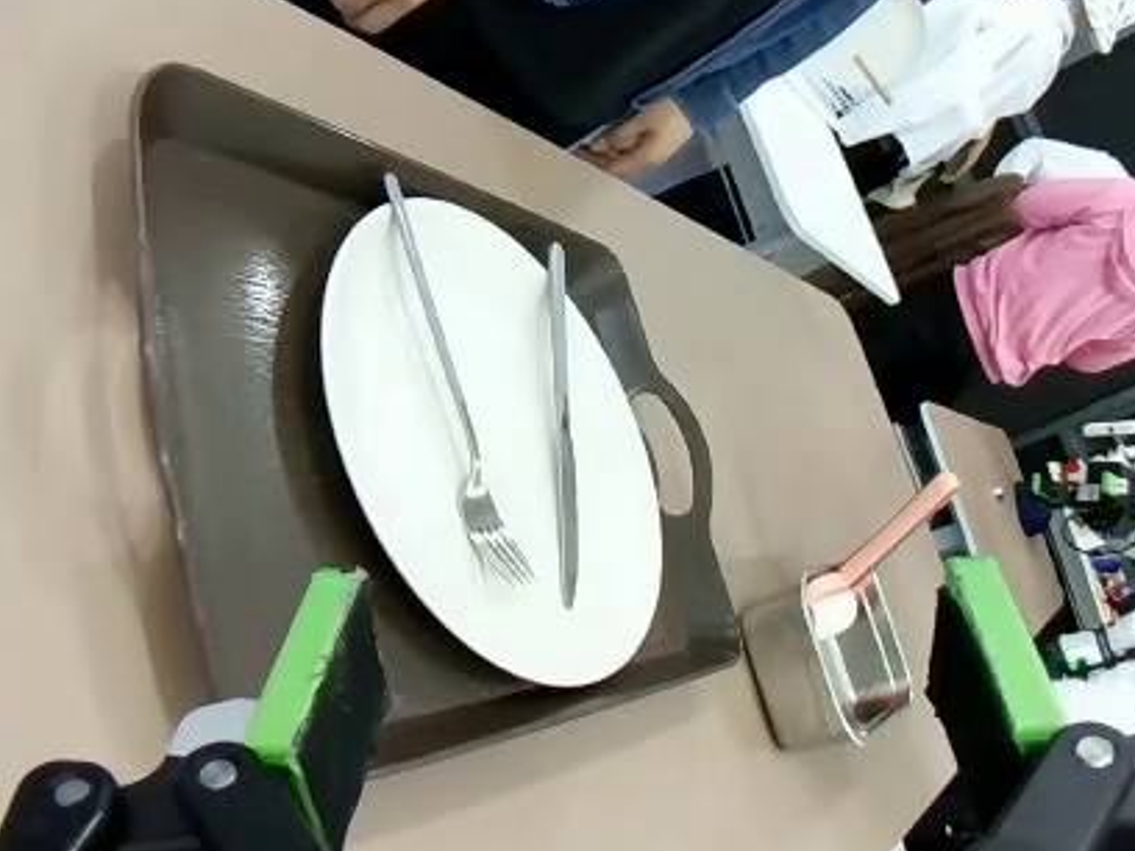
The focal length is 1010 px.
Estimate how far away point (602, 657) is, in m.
0.474
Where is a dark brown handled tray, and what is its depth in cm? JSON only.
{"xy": [215, 349], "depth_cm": 37.2}
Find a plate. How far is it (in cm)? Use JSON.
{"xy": [499, 326], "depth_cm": 53.8}
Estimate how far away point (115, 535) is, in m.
0.299
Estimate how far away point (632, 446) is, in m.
0.597
